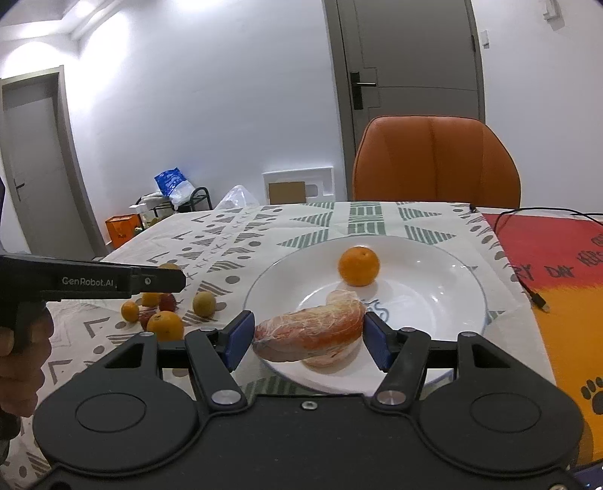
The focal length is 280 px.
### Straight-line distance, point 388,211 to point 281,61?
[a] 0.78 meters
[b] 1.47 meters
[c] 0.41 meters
[b] 1.47 meters

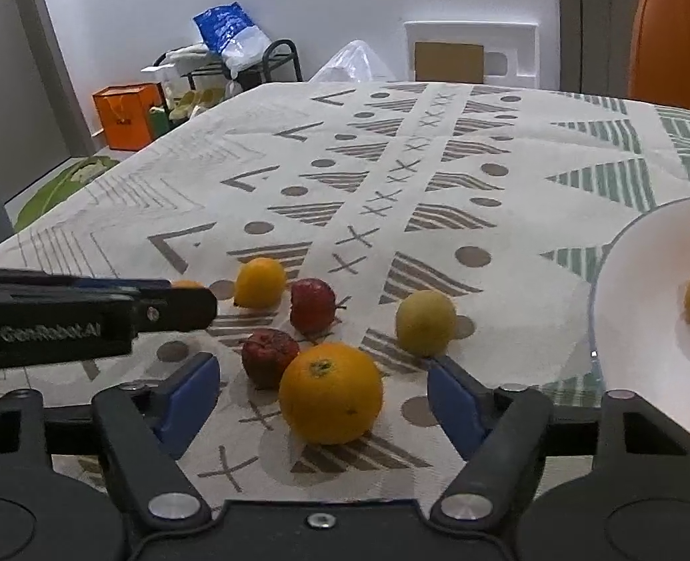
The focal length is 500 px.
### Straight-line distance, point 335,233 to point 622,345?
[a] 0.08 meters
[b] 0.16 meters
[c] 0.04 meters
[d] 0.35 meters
[b] 0.16 meters

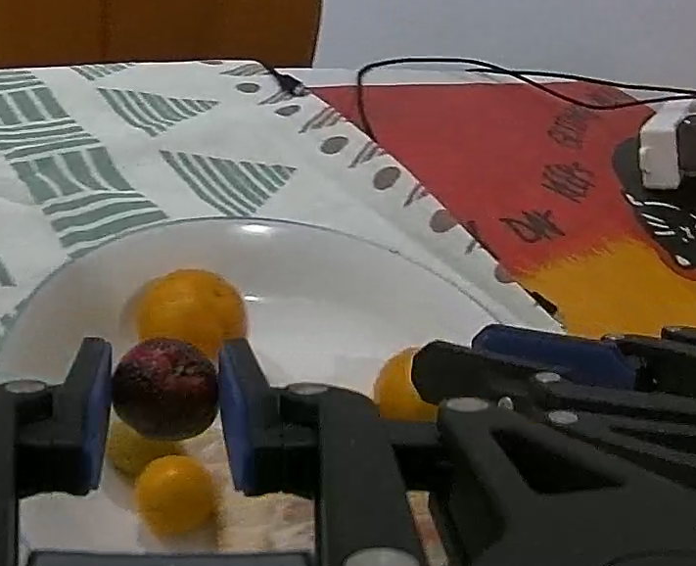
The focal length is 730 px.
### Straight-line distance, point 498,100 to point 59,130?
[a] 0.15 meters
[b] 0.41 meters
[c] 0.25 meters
[b] 0.41 meters

